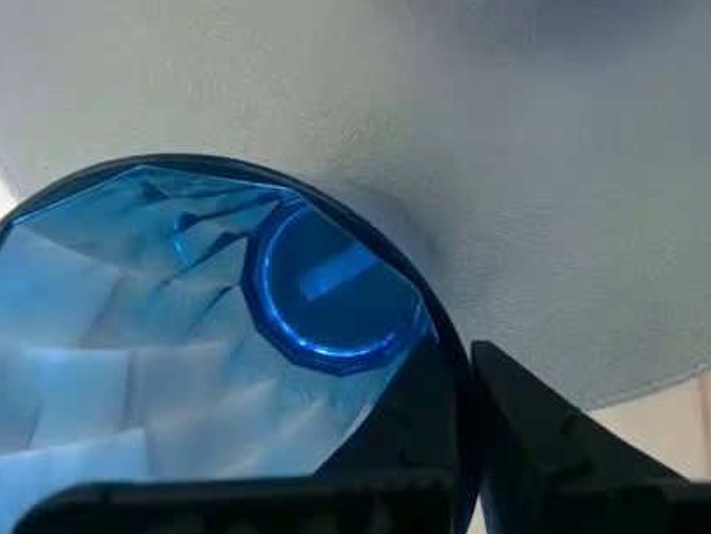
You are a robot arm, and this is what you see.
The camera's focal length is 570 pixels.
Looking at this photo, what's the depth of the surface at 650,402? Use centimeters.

19.0 cm.

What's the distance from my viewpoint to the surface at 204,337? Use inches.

5.6 in.

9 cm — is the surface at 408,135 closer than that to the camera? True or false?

False.

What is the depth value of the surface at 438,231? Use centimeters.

19.2 cm.

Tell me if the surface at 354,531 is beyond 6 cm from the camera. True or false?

False.

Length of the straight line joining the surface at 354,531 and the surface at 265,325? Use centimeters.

11.8 cm.

